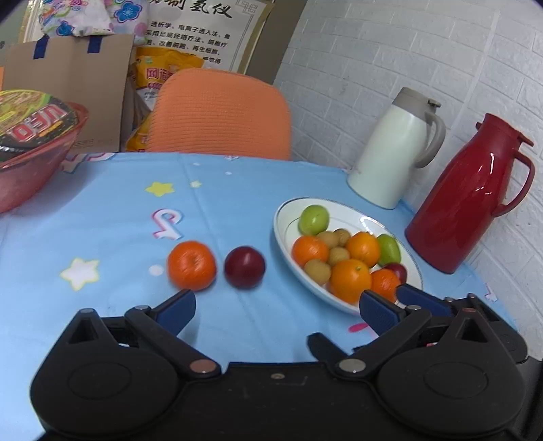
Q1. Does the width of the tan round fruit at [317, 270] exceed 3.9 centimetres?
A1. nope

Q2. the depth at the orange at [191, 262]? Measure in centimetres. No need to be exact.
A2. 19 centimetres

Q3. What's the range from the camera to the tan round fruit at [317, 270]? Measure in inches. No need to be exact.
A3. 9 inches

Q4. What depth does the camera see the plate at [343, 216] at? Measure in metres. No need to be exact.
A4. 0.36 metres

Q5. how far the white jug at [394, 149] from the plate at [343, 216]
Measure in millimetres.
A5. 202 millimetres

